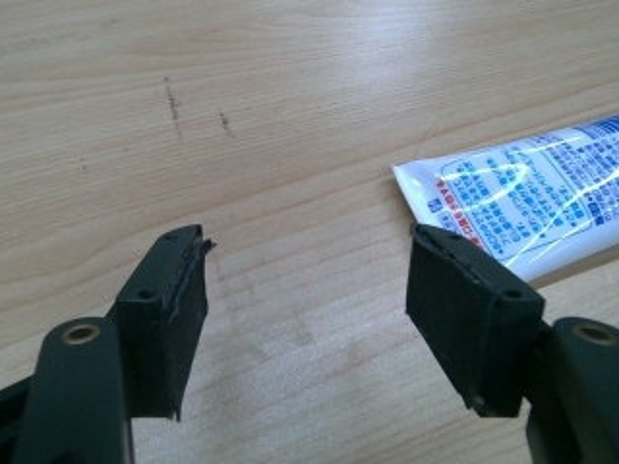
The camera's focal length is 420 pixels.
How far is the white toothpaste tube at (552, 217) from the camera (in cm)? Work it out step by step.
Actual size ≈ 4.7 cm
Edges: (533, 138), (564, 266)
Size in pixels = √((564 − 533)² + (266 − 138)²) = 132 px
Depth = focal length × actual size / size in pixels = 420 × 4.7 / 132 = 15.0 cm
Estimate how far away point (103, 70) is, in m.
0.21
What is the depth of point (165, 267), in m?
0.08
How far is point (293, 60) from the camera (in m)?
0.21
